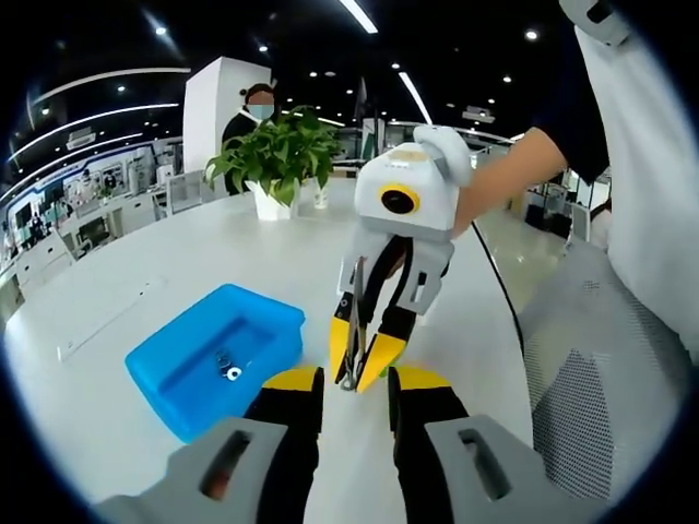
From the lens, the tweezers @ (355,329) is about 15 cm away.
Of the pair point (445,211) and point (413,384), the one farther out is point (445,211).
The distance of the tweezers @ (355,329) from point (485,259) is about 45 cm.
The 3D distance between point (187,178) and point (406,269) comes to 259 cm.
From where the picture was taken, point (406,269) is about 18 cm away.
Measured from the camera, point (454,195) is 15 cm away.
